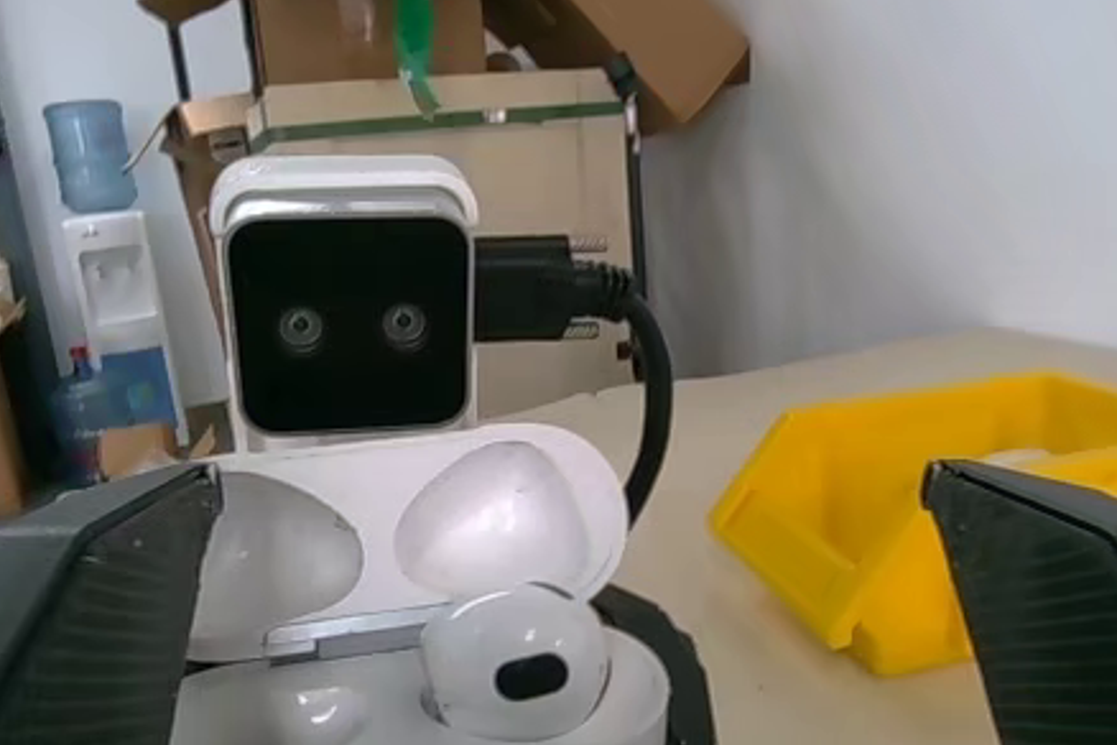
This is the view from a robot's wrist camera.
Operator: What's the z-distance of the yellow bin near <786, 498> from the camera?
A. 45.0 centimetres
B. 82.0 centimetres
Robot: A
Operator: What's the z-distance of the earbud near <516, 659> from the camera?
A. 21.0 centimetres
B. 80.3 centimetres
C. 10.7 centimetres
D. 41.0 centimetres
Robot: C
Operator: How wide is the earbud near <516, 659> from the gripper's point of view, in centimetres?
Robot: 1.9 centimetres
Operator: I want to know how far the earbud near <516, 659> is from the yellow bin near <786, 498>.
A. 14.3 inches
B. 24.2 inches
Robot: A
